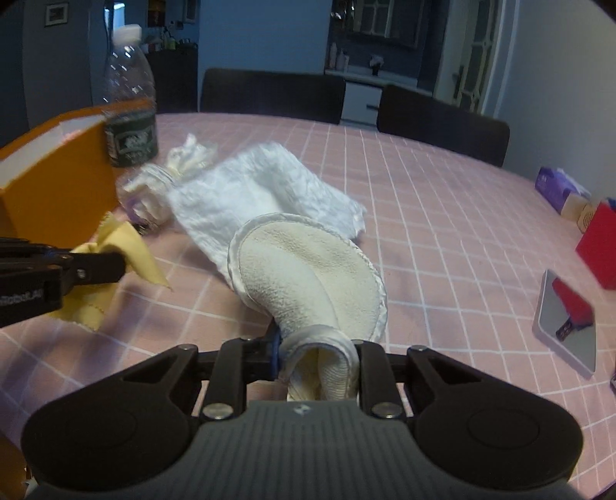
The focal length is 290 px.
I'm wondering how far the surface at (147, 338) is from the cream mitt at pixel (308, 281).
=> 0.144 m
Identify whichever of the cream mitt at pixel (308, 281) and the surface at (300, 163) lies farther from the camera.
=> the surface at (300, 163)
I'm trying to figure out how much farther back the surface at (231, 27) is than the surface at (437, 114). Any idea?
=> 0.758 m
